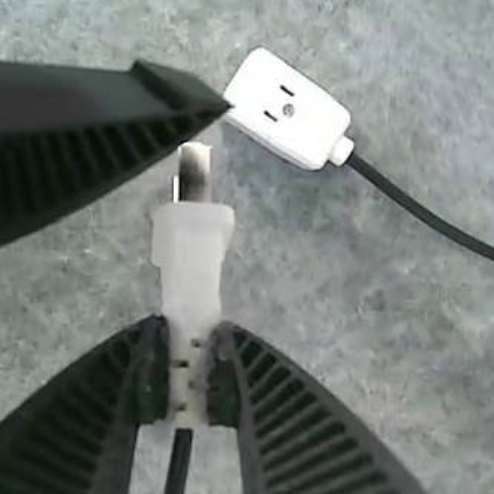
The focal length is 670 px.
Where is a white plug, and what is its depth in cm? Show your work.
Location: (281, 109)
Edges: (235, 76), (348, 155)
Size in pixels = √((348 - 235)² + (155 - 76)²) = 138 px
True size ≈ 5.8 cm
Depth = focal length × true size / size in pixels = 670 × 5.8 / 138 = 28.2 cm
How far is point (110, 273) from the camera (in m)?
0.28
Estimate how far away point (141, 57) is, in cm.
28.8
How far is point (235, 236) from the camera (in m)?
0.29
